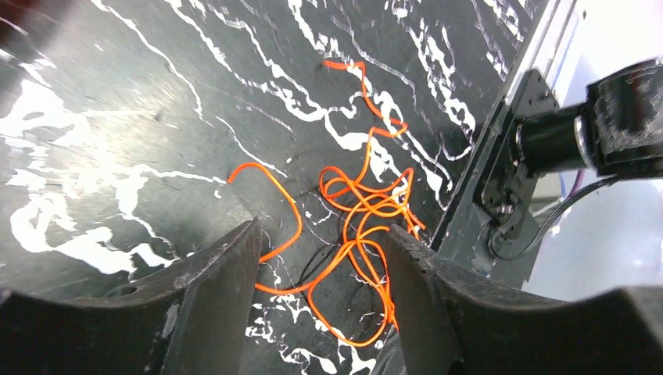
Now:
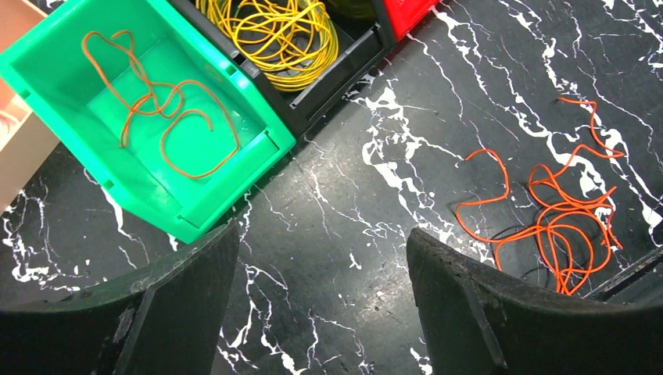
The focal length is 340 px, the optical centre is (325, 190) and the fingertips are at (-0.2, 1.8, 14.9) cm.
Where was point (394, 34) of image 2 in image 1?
out of view
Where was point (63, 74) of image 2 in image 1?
out of view
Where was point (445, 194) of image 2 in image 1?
[214, 248]
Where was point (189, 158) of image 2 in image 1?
out of view
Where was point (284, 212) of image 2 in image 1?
out of view
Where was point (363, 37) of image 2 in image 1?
out of view
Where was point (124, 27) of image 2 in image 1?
out of view
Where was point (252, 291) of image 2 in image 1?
out of view
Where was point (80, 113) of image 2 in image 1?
out of view
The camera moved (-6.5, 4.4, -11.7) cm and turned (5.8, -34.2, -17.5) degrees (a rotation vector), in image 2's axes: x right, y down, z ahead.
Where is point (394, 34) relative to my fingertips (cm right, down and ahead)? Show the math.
In image 1: out of view, so can't triangulate
Estimated depth ≈ 28.1 cm
Right of the camera = (x - centre x) · depth / focal length = (394 - 325) · 28.1 / 340 = 5.7 cm
Down from the camera = (y - centre y) · depth / focal length = (34 - 190) · 28.1 / 340 = -12.9 cm
Offset = (right, down, depth) - fingertips = (5.7, -12.9, 28.1) - (-0.2, 1.8, 14.9) = (5.9, -14.7, 13.2) cm
Between the fingers? no
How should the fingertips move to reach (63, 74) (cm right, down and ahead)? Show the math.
In image 1: out of view, so can't triangulate
Estimated depth ≈ 26.6 cm
Right of the camera ≈ -20.9 cm
Down from the camera ≈ -9.3 cm
Offset = (right, down, depth) - fingertips = (-20.9, -9.3, 26.6) - (-0.2, 1.8, 14.9) = (-20.7, -11.1, 11.7) cm
Between the fingers? no
